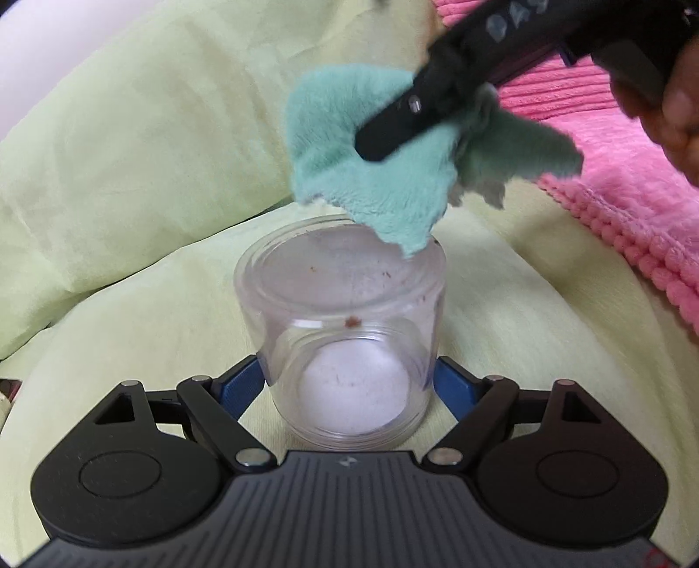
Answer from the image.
- Find the depth of point <207, 204>. Round it.
- The scene depth at point <207, 204> is 40 cm.
- I want to know how far point <572, 220> is from the camera. Round it.
- The estimated depth of point <572, 220> from the camera is 33 cm.
- If I'm looking through this camera, how far away is point <380, 487>? Round it.
- Point <380, 487> sits 5 cm from the camera.
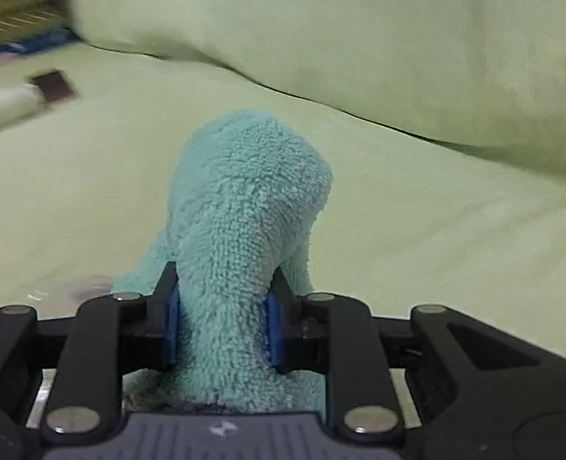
- Find the depth of point <86, 364>. Round it.
- The scene depth at point <86, 364> is 7 cm.
- I want to know how far point <103, 260> is from the camera. Round it.
- The estimated depth of point <103, 260> from the camera is 38 cm.
- If I'm looking through this camera, how far away is point <287, 59>? Round it.
- Point <287, 59> sits 61 cm from the camera.
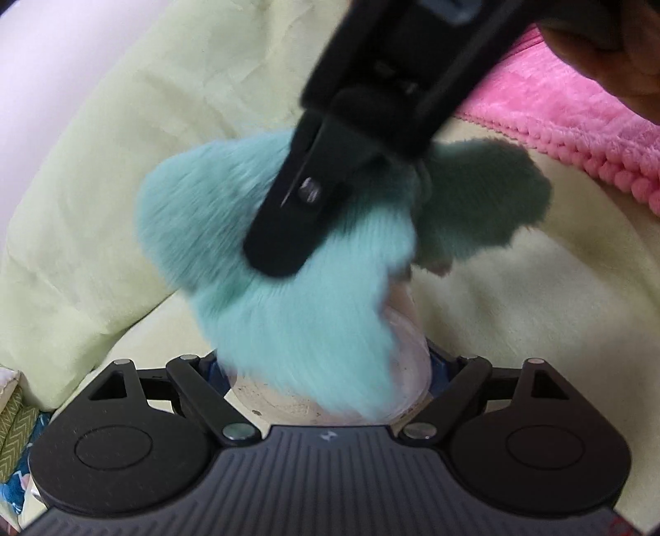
- Find the depth of point <125, 151>. Round it.
- The scene depth at point <125, 151> is 44 cm.
- I want to know how far point <218, 78> is from the camera. Round it.
- The estimated depth of point <218, 78> from the camera is 40 cm.
- If I'm looking through this camera, how far away is point <276, 117>? Round it.
- Point <276, 117> sits 44 cm from the camera.
